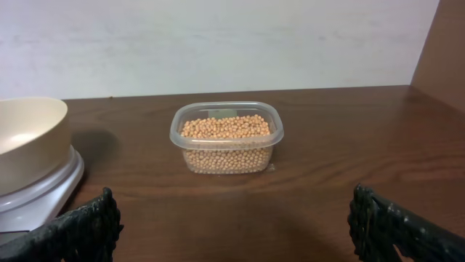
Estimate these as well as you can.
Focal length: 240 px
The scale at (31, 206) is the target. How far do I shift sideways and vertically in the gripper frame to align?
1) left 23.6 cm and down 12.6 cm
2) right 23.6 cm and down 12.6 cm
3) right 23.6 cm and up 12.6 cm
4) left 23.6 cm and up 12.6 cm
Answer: 1
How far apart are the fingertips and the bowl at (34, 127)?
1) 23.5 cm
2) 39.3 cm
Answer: 2
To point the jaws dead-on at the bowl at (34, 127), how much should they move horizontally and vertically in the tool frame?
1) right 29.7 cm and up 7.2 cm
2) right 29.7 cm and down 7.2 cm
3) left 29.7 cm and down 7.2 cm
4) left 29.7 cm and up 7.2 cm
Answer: 3
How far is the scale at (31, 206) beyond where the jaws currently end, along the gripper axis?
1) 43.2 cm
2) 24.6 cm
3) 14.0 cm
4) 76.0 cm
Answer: 3
